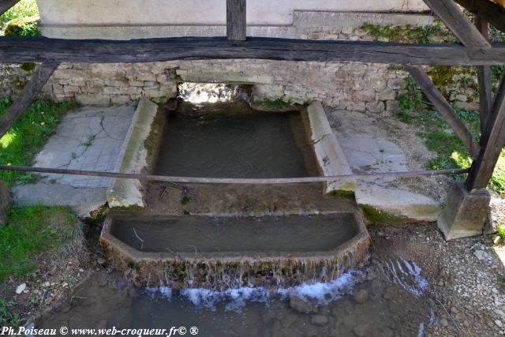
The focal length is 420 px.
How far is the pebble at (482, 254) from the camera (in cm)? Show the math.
Edges: (473, 254), (488, 254)
Physical size ≈ 14.6 cm
Apparent size = 488 − 473 = 15 px
Distance = focal length × physical size ÷ apparent size = 420 × 14.6 ÷ 15 = 408.8 cm
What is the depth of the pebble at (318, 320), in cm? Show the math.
Edges: (311, 319), (328, 320)
Physical size ≈ 14.6 cm
Apparent size = √((328 − 311)² + (320 − 319)²) = 17 px
Distance = focal length × physical size ÷ apparent size = 420 × 14.6 ÷ 17 = 360.7 cm
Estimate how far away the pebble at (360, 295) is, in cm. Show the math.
Edges: (352, 296), (368, 296)
Physical size ≈ 14.3 cm
Apparent size = 368 − 352 = 16 px
Distance = focal length × physical size ÷ apparent size = 420 × 14.3 ÷ 16 = 375.4 cm
